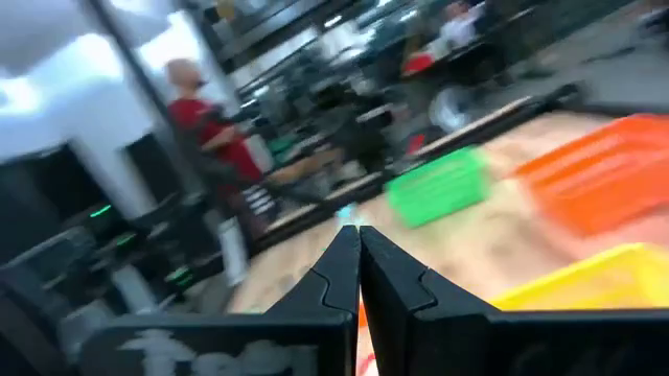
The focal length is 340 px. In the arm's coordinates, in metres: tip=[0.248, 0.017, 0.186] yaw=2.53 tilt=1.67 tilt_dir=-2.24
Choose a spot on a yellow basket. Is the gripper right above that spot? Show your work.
Yellow basket: pixel (619, 280)
Spot straight below the gripper: below the image
Offset right in the image ≈ 0.129 m
Offset up in the image ≈ 0.116 m
Image right, in the arm's axes = (cos(yaw), sin(yaw)) = (cos(2.53), sin(2.53)) = (-0.819, 0.574)
Image up, in the arm's axes = (-sin(yaw), cos(yaw)) = (-0.574, -0.819)
Move = offset right × image right + offset up × image up = 0.129 × (-0.819, 0.574) + 0.116 × (-0.574, -0.819) = (-0.172, -0.021) m
New position = tip + move = (0.248, 0.017) + (-0.172, -0.021) = (0.076, -0.004) m
Distance to move = √((-0.172)² + (-0.021)²) = 0.173 m
Lined up (within 0.02 m)? 0.173 ≥ 0.02, so no
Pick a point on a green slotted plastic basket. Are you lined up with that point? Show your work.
Green slotted plastic basket: pixel (446, 184)
Spot straight below the gripper: below the image
Offset right in the image ≈ 0.100 m
Offset up in the image ≈ 0.391 m
Image right, in the arm's axes = (cos(yaw), sin(yaw)) = (cos(2.53), sin(2.53)) = (-0.819, 0.574)
Image up, in the arm's axes = (-sin(yaw), cos(yaw)) = (-0.574, -0.819)
Move = offset right × image right + offset up × image up = 0.100 × (-0.819, 0.574) + 0.391 × (-0.574, -0.819) = (-0.306, -0.263) m
New position = tip + move = (0.248, 0.017) + (-0.306, -0.263) = (-0.058, -0.246) m
Distance to move = √((-0.306)² + (-0.263)²) = 0.403 m
Lined up (within 0.02 m)? 0.403 ≥ 0.02, so no
